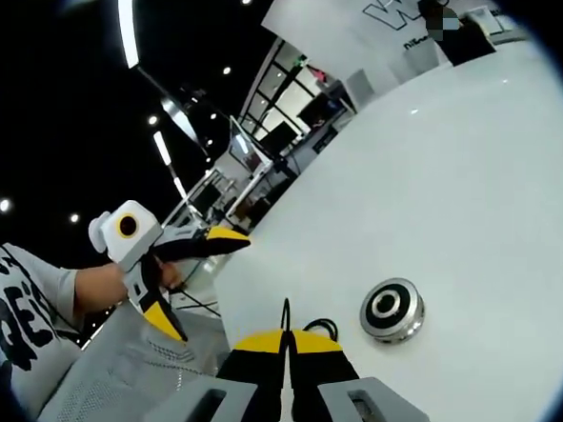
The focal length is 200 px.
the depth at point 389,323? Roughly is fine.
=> The camera sees point 389,323 at a depth of 9 cm.
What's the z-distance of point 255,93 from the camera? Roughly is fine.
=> Measured from the camera, point 255,93 is 379 cm away.
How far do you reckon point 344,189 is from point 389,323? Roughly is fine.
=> The real-world distance between point 344,189 and point 389,323 is approximately 28 cm.
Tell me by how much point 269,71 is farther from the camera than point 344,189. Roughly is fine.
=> The depth gap between point 344,189 and the farther point 269,71 is 283 cm.
